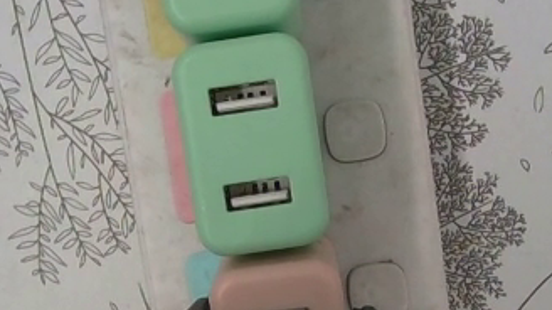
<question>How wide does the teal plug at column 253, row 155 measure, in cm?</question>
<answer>about 2.5cm</answer>
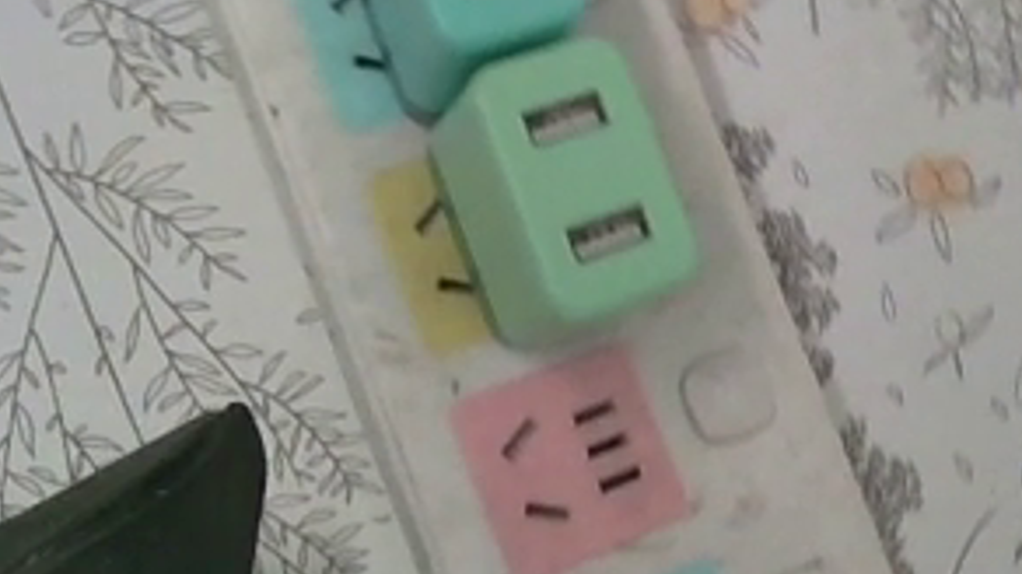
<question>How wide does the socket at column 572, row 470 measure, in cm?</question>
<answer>about 3.4cm</answer>
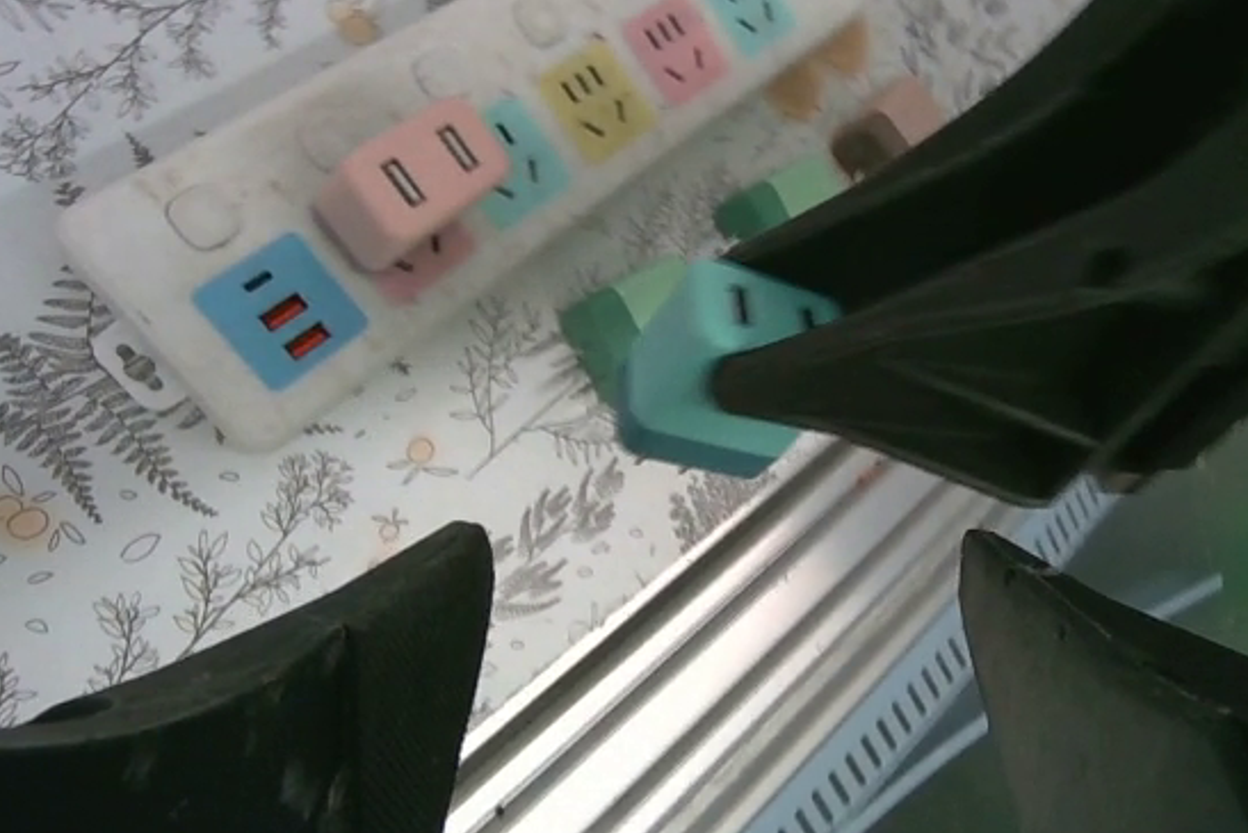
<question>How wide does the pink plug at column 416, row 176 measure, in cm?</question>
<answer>about 2.6cm</answer>
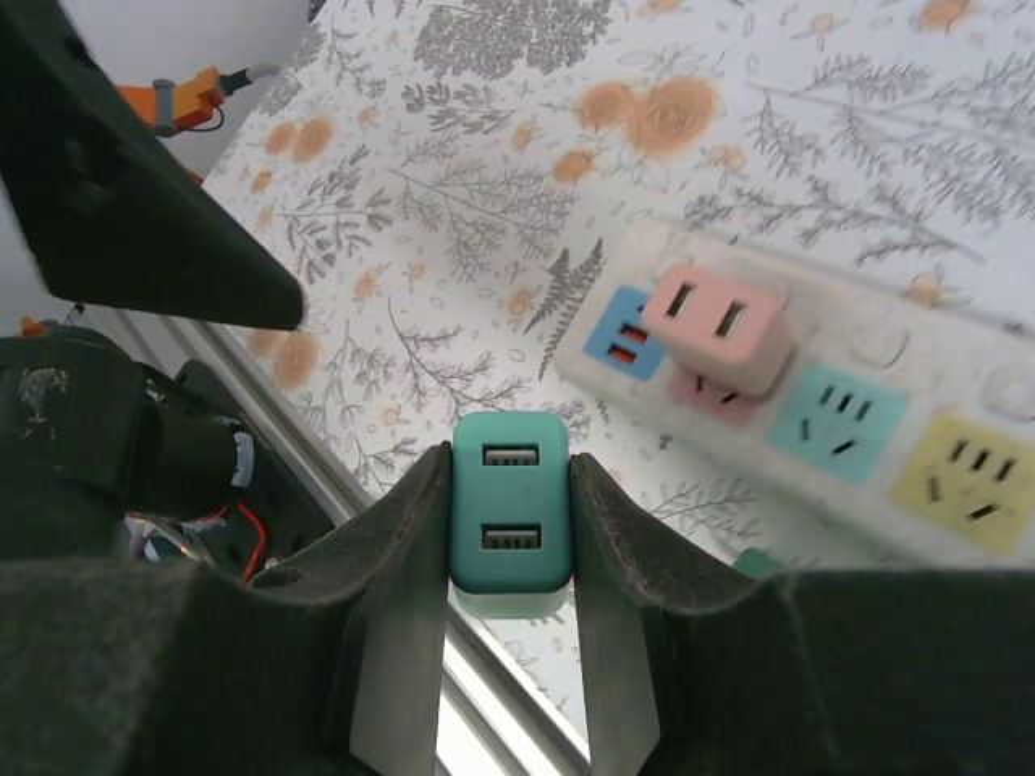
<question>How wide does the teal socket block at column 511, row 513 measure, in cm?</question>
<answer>about 2.0cm</answer>
